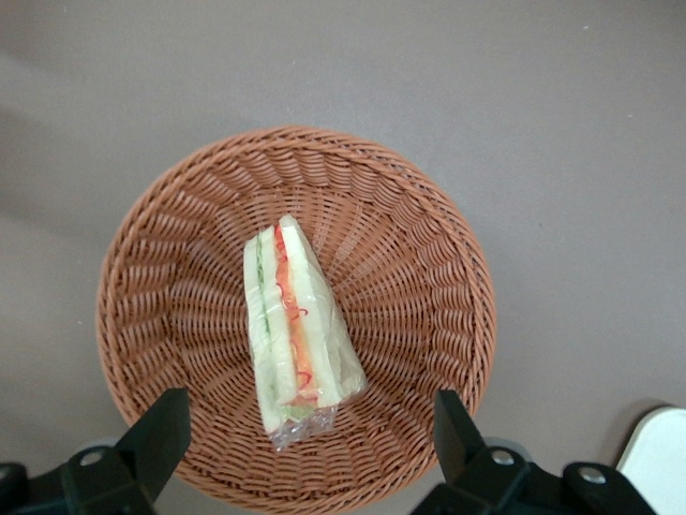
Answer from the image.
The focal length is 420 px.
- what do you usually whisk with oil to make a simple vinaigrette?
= vinegar
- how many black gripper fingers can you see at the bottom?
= there are two black gripper fingers.
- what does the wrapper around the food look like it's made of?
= clear plastic
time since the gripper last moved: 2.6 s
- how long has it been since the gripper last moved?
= 2.6 s
- Report the depth value at the basket at (429, 268). In centimeters, please. Round it.
= 34
- Between the sandwich at (295, 327) and the basket at (429, 268), how far is it in centimeters? Round it.
= 13
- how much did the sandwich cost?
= can't tell from the photo
